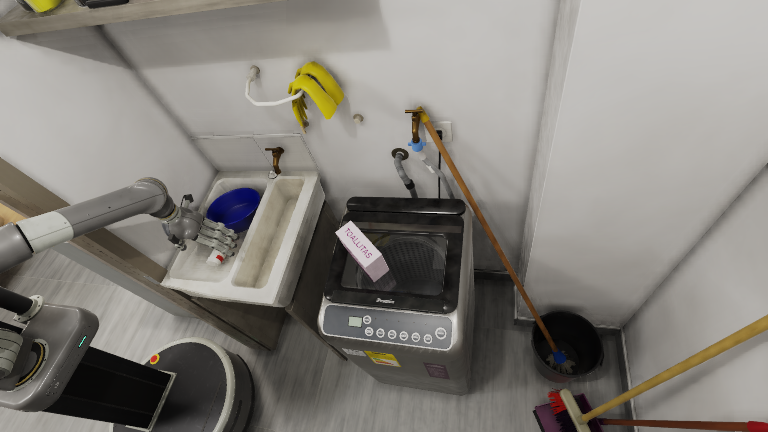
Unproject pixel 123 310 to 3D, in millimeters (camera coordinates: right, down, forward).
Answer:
(-1611, 585, 2392)

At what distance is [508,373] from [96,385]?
1.661m

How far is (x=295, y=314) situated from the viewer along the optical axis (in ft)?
4.589

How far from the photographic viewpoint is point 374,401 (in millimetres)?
1796

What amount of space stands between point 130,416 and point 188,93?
4.328 feet

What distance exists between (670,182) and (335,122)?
36.90 inches

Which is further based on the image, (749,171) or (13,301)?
(13,301)

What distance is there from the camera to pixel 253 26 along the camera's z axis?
3.368ft

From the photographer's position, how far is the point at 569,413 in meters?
1.494

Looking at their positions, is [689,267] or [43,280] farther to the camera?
[43,280]

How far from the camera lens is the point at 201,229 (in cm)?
117.0

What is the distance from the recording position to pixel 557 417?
159.5 cm

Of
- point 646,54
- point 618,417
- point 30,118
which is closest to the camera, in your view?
point 646,54

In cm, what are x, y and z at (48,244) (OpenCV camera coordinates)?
(-75.3, 6.4, 86.8)

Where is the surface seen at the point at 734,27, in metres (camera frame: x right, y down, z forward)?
(0.555, -0.298, 0.612)

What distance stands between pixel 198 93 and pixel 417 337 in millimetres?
1044

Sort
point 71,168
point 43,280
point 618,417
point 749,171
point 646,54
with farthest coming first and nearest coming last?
point 43,280 → point 618,417 → point 71,168 → point 749,171 → point 646,54

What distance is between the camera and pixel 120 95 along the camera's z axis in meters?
1.195

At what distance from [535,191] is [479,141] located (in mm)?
233

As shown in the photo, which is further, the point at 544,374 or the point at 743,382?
the point at 544,374

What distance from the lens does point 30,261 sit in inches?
110.87

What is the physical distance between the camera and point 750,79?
0.676m

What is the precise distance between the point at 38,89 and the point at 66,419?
1.957 m
